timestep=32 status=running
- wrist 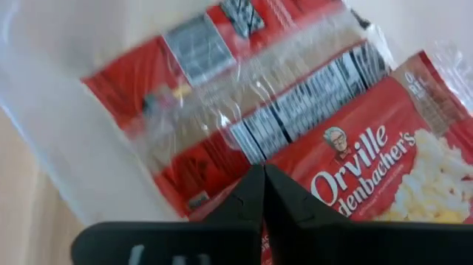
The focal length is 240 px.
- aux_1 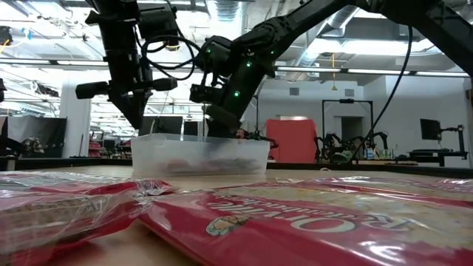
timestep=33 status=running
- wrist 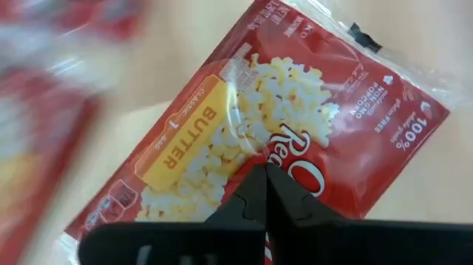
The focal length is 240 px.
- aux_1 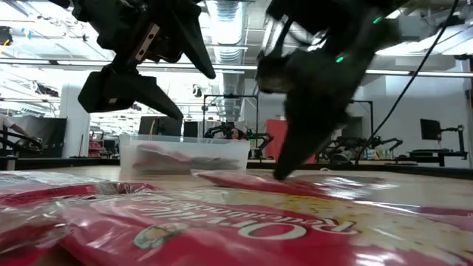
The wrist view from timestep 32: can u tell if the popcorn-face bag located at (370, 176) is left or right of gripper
Right
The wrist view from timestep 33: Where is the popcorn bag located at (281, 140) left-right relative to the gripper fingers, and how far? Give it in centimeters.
0.8 centimeters to the right
